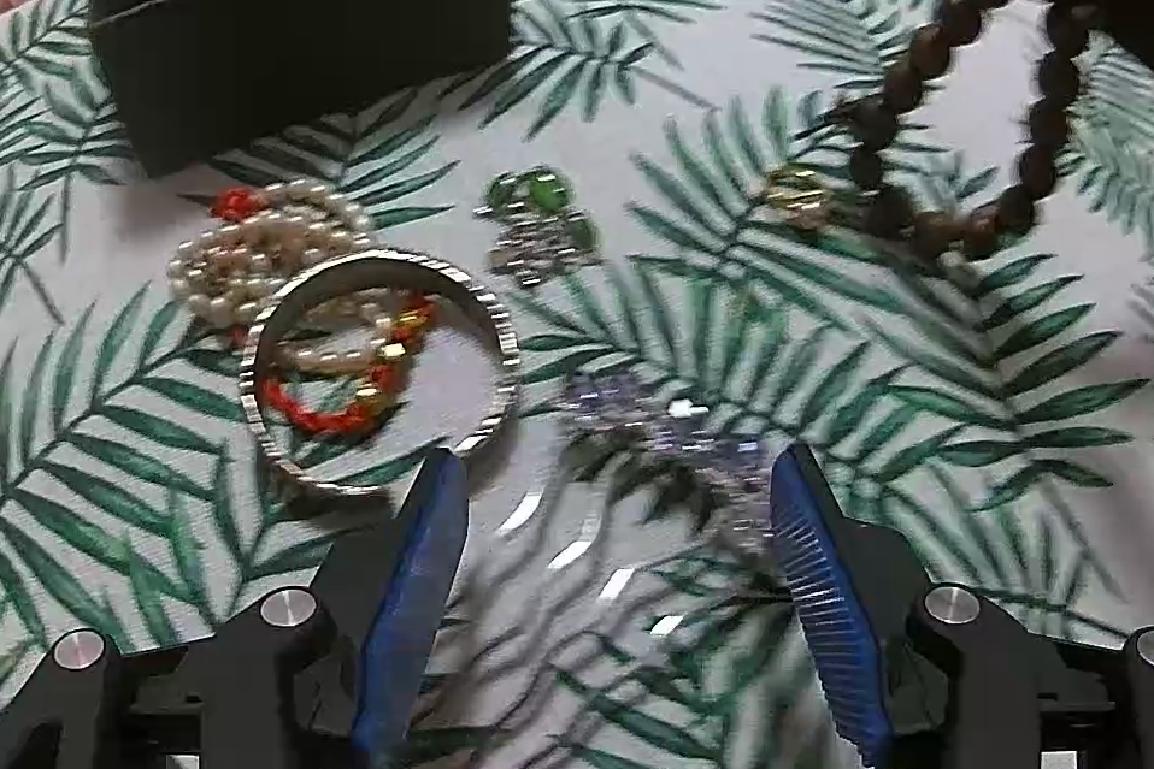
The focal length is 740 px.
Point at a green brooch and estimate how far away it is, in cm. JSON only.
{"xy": [540, 213], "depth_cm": 19.5}
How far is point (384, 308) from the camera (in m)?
0.169
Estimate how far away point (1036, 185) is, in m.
0.168
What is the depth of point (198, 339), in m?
0.160
